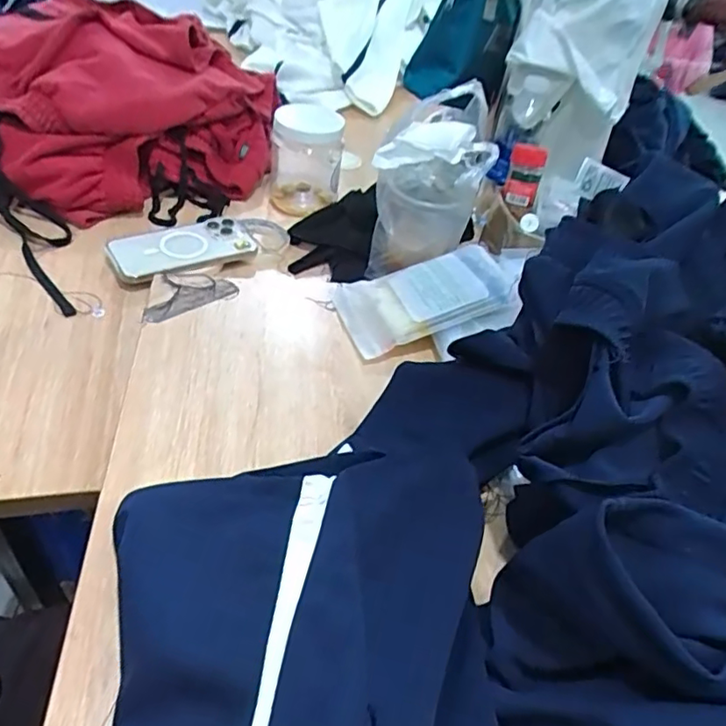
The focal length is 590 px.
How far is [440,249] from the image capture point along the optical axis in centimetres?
65.9

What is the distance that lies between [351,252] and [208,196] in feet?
0.741

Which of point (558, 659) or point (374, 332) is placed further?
point (374, 332)

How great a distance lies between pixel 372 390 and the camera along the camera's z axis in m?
0.550

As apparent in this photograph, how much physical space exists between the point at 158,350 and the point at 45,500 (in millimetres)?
154

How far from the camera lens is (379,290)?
1.993ft

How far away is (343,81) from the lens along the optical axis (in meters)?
1.059

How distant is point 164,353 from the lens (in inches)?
21.08

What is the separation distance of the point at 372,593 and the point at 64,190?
0.602m

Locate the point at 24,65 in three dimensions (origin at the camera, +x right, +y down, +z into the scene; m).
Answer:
(-0.406, -0.358, 0.712)

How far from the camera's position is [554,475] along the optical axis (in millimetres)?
371

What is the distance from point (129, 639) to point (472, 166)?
533 millimetres

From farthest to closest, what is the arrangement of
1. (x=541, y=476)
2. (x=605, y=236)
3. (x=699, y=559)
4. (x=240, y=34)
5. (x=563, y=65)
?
(x=240, y=34)
(x=563, y=65)
(x=605, y=236)
(x=541, y=476)
(x=699, y=559)

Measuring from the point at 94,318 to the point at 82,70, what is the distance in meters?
0.329

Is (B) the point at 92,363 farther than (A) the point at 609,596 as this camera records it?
Yes

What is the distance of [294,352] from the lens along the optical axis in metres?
0.566

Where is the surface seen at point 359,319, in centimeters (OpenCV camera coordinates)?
(-0.4, -4.4, 59.6)

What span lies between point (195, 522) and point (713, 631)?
312mm

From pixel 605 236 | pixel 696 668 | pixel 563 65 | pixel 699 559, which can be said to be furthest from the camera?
pixel 563 65

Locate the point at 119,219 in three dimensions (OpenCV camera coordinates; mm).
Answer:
(-303, -179, 739)

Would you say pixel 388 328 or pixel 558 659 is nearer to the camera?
pixel 558 659

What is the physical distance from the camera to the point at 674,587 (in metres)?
0.312

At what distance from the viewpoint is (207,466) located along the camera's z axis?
462mm
